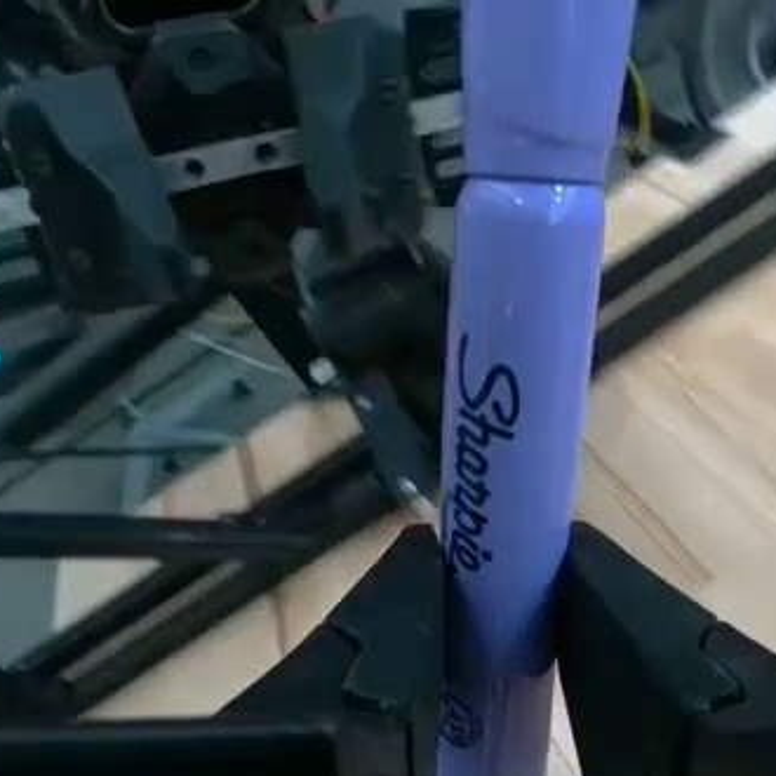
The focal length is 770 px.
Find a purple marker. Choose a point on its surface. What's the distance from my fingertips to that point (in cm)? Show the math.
Where the fingertips would meet: pixel (499, 554), depth ≈ 10.9 cm
Purple marker: pixel (544, 45), depth ≈ 7.0 cm
Forward = object depth - fingertip depth = 7.0 - 10.9 = -3.9 cm
Right of the fingertips ≈ 0.0 cm
Down from the fingertips ≈ -5.3 cm
Straight-line distance = √(forward² + right² + down²) = √((-3.9)² + 0.0² + (-5.3)²) = 6.6 cm
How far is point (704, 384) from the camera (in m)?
0.47
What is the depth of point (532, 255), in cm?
7.4
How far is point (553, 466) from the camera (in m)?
0.08
